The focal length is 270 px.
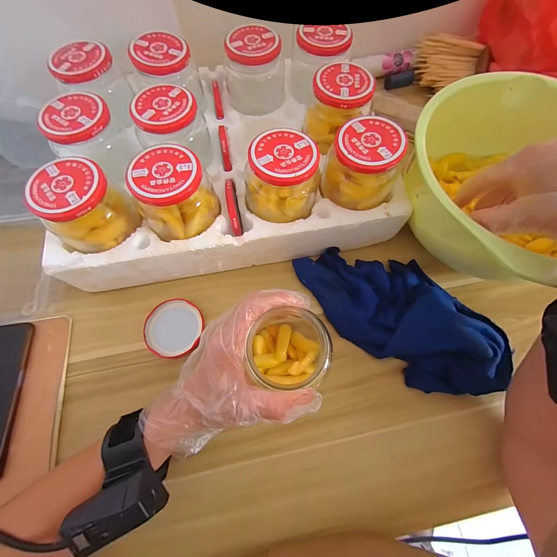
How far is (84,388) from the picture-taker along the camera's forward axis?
31.4cm

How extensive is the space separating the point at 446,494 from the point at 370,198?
320 millimetres

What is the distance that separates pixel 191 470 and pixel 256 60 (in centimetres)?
48.2

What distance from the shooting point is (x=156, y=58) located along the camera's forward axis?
319 millimetres

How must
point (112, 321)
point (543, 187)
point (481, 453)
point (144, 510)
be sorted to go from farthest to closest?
1. point (112, 321)
2. point (481, 453)
3. point (543, 187)
4. point (144, 510)

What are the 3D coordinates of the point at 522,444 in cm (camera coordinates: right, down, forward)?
(22.6, 15.4, 24.8)

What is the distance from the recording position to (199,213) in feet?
0.933

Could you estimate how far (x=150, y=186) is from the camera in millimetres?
249

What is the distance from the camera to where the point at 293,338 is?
31.2cm

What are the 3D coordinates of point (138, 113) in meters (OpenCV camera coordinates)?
(-0.150, -0.177, 0.286)

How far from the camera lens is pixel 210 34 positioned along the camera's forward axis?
389mm

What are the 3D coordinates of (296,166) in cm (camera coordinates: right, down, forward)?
(1.7, -10.9, 26.0)

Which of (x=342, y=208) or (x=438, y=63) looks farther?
(x=438, y=63)

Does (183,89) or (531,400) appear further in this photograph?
(183,89)

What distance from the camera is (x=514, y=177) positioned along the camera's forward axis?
23.0 centimetres

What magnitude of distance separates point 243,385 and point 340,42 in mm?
416

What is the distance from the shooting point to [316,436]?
29.8 centimetres

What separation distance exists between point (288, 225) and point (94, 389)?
299 millimetres

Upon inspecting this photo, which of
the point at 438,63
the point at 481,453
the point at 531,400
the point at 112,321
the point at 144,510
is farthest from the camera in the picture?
the point at 438,63

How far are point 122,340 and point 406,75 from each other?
24.77 inches

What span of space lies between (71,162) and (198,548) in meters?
0.390

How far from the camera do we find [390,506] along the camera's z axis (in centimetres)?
26.7

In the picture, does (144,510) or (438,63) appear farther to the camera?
(438,63)
